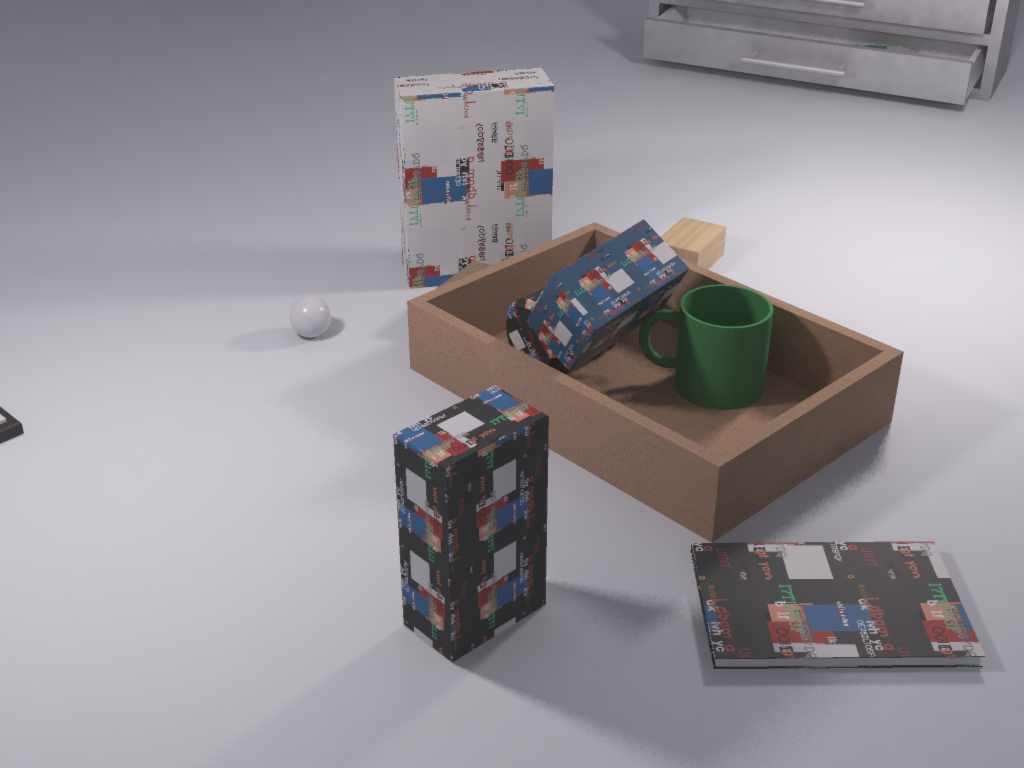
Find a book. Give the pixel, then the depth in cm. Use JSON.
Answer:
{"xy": [831, 606], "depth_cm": 100.8}

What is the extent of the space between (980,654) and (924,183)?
89.7 cm

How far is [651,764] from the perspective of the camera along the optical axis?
89.0 cm

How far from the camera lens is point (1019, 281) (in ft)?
4.87

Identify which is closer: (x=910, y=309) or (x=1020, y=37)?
(x=910, y=309)

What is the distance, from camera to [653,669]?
38.04 inches

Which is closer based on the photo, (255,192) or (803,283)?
(803,283)

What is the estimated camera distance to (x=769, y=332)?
124.0 cm

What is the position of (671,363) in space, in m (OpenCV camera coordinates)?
(0.152, -0.020, 1.283)

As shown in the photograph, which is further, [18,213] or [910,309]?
[18,213]

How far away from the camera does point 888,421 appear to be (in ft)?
4.06

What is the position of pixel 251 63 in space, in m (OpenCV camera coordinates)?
(-0.411, -0.505, 2.125)

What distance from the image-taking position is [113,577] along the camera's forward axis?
1.05m

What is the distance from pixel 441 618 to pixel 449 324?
36.5 cm

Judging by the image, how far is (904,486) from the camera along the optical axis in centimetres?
115.7

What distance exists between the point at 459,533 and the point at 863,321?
0.66 metres

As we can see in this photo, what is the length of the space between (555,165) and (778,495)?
0.75 m

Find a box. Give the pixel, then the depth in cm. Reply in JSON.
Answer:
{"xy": [473, 169], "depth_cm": 141.1}

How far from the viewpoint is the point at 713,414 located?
1248 millimetres
